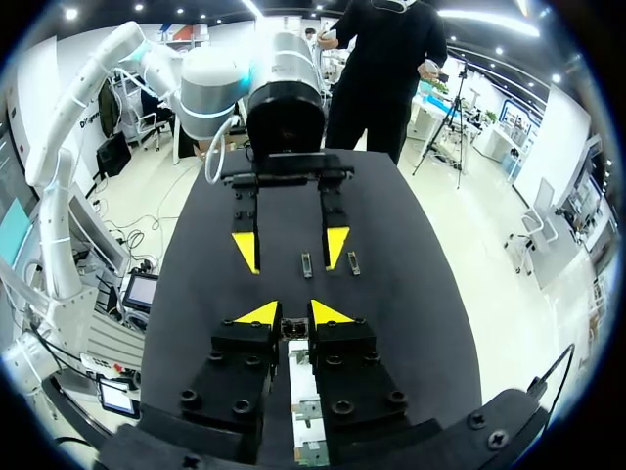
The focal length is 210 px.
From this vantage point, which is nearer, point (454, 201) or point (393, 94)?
point (393, 94)

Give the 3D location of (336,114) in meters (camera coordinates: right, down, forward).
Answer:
(0.186, -0.591, 0.942)

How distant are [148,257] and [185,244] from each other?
120.3 cm

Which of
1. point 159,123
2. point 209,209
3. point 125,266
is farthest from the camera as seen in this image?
point 159,123

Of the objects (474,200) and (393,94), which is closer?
(393,94)

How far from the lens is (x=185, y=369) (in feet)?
0.841

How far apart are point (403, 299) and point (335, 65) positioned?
4231mm

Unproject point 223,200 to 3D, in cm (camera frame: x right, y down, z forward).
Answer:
(-20.5, -7.5, 52.1)

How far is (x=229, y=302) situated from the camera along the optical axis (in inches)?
13.84

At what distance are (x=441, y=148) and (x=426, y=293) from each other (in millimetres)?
3350

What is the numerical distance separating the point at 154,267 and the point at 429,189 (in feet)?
8.624

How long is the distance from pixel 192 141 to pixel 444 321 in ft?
8.116

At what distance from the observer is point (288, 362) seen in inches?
11.30

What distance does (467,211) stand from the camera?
1722 mm

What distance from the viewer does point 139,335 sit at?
1.755ft

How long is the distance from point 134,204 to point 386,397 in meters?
2.311

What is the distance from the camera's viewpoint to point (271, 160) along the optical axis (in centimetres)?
19.1

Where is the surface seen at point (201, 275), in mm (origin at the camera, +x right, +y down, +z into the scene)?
(-204, 96, 382)

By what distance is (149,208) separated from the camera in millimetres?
1543

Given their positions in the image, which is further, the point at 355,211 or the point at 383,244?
the point at 355,211

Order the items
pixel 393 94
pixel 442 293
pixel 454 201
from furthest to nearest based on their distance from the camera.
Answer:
1. pixel 454 201
2. pixel 393 94
3. pixel 442 293

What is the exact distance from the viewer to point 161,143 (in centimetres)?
235.0

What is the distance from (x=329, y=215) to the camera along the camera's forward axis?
0.183m
